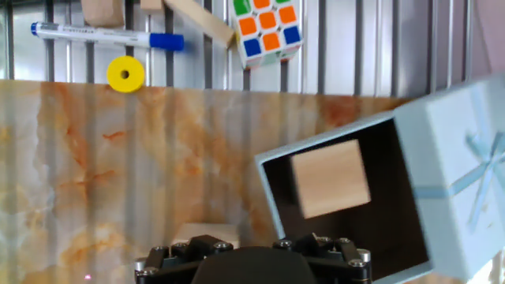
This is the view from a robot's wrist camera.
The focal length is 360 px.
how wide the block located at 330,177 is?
Roughly 63 mm.
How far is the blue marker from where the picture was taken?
Roughly 352 mm.
